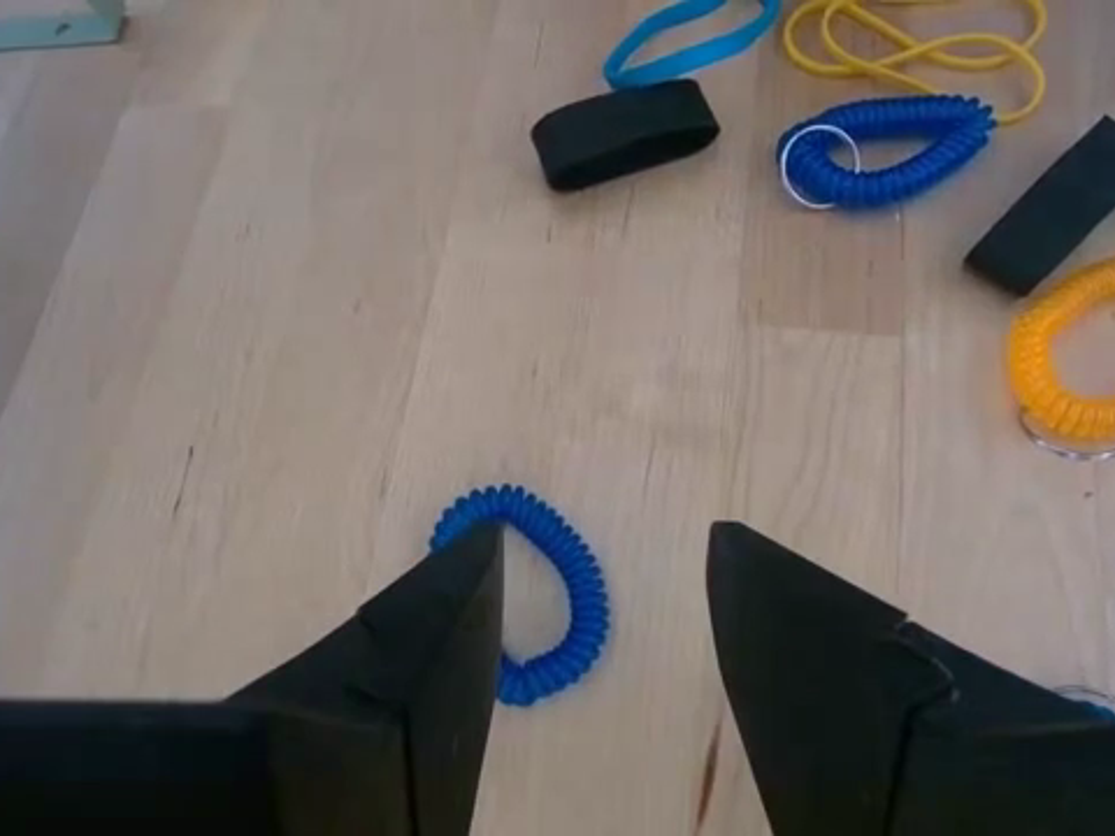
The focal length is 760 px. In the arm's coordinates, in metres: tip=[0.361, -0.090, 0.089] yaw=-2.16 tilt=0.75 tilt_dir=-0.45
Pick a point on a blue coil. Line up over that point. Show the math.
Blue coil: at (535, 676)
Going straight down, the gripper lands at: (620, 635)
Gap right in the image: about -0.022 m
Gap up in the image: about -0.011 m
Image right, in the arm's axes = (cos(yaw), sin(yaw)) = (cos(-2.16), sin(-2.16)) = (-0.556, -0.831)
Image up, in the arm's axes = (-sin(yaw), cos(yaw)) = (0.831, -0.556)
Move = gap right * image right + gap up * image up = -0.022 * (-0.556, -0.831) + (-0.011) * (0.831, -0.556) = (0.003, 0.024) m
Target = tip + move = (0.361, -0.090) + (0.003, 0.024) = (0.364, -0.066) m
Distance to move = sqrt(0.003^2 + 0.024^2) = 0.024 m
Lined up already (within 0.02 m)? 0.024 >= 0.02, so no
